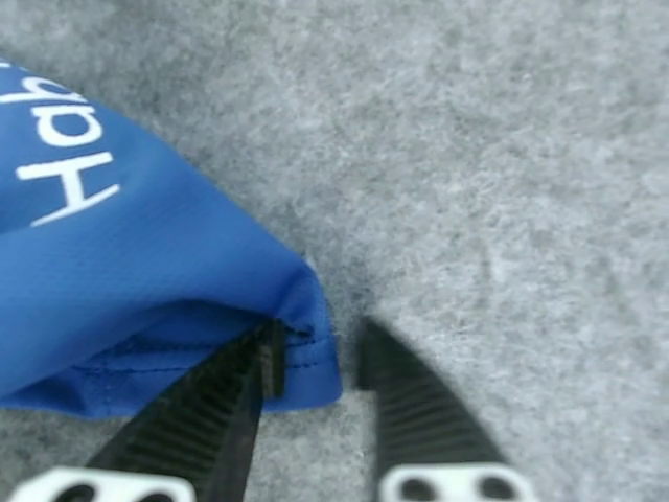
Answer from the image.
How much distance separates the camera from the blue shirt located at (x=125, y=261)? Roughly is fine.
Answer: I'd say 9cm.
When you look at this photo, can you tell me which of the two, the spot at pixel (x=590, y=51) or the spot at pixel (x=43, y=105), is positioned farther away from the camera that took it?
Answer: The spot at pixel (x=590, y=51) is further.
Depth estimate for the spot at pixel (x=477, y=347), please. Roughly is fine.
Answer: Estimated at 12cm.
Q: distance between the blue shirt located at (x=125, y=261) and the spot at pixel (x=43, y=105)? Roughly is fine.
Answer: They're about 4cm apart.
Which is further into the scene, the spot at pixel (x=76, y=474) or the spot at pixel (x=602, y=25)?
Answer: The spot at pixel (x=602, y=25).
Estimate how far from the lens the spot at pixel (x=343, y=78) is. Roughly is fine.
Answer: It's roughly 13cm from the lens.
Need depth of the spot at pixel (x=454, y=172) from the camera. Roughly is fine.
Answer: It's about 13cm away.
